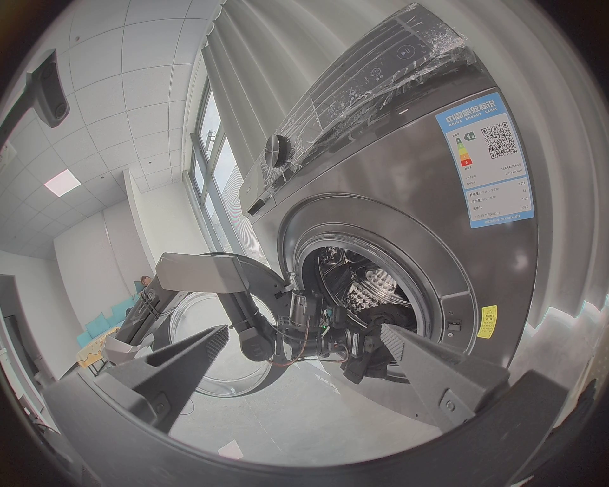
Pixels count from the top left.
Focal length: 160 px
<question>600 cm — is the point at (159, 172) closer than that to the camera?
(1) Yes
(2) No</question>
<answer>(1) Yes</answer>
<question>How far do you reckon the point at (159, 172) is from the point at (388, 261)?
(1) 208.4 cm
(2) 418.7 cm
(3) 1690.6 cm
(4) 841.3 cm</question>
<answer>(2) 418.7 cm</answer>
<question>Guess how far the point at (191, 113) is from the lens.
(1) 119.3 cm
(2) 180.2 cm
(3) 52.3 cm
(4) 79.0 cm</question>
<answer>(2) 180.2 cm</answer>
